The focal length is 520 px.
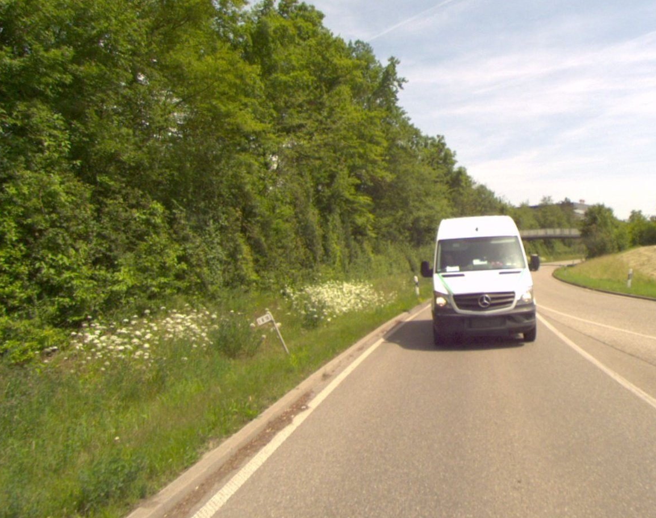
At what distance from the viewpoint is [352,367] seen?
28.9ft

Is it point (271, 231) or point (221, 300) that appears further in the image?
point (271, 231)

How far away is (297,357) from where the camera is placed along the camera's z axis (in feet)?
31.6

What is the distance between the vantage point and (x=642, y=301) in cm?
1683

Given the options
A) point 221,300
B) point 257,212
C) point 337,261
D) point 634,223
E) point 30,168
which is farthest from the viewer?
point 634,223

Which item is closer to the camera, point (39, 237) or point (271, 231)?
point (39, 237)

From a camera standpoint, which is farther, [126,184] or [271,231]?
[271,231]

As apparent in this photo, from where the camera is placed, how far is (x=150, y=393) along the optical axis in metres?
7.64

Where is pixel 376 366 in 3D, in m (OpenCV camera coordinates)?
(0.91, 1.81, 8.73)

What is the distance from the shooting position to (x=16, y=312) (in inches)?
379

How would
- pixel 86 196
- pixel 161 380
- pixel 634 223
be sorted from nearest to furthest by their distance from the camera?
pixel 161 380
pixel 86 196
pixel 634 223

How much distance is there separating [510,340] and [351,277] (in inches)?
596

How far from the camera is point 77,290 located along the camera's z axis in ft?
33.8

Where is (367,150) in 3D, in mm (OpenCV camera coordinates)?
(2142, -5207, 25203)

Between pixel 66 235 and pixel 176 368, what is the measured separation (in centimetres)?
339

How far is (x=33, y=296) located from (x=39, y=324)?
463 mm

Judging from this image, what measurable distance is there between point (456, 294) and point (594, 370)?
2779 millimetres

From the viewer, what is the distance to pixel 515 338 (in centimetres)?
1033

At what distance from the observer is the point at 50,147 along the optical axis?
10.9m

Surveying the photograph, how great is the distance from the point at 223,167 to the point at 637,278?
70.8 ft

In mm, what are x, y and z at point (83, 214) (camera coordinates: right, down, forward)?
(-4311, -817, 11044)

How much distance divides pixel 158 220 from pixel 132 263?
129cm

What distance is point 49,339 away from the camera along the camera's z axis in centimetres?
949
